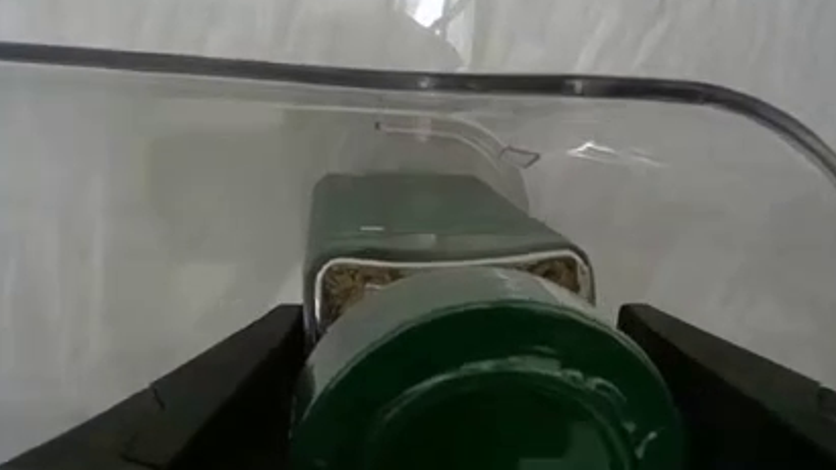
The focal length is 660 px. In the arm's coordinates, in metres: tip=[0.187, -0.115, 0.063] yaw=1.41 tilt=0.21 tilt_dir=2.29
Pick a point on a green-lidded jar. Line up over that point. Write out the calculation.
Green-lidded jar: pixel (487, 444)
Where the gripper would land: (465, 332)
Gap right in the image ≈ -0.005 m, ignoring height (the point only appears right of the landing spot because of the viewpoint)
Gap up in the image ≈ -0.001 m
Image right, in the arm's axes = (cos(yaw), sin(yaw)) = (cos(1.41), sin(1.41)) = (0.160, 0.987)
Image up, in the arm's axes = (-sin(yaw), cos(yaw)) = (-0.987, 0.160)
Move = gap right * image right + gap up * image up = -0.005 * (0.160, 0.987) + (-0.001) * (-0.987, 0.160) = (0.000, -0.005) m
Target = tip + move = (0.187, -0.115) + (0.000, -0.005) = (0.187, -0.120) m
Distance to move = sqrt(0.000^2 + (-0.005)^2) = 0.005 m
Lined up before moving (within 0.02 m)? 0.005 < 0.02, so yes
